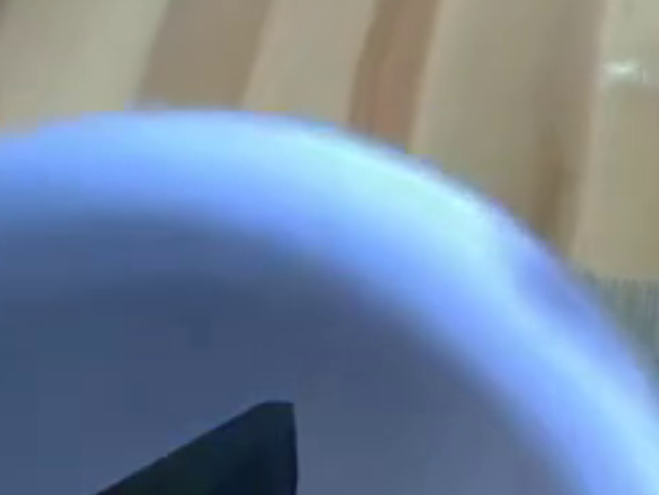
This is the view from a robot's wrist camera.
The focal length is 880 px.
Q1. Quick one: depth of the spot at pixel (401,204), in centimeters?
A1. About 12.2 cm.

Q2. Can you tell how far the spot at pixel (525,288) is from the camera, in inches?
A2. About 4.5 in.

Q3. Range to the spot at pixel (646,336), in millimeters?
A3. About 182 mm.

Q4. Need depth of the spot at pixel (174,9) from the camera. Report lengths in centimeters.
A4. About 24.2 cm.

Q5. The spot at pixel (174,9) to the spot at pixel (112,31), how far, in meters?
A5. About 0.017 m.

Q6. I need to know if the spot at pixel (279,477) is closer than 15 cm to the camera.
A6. Yep.

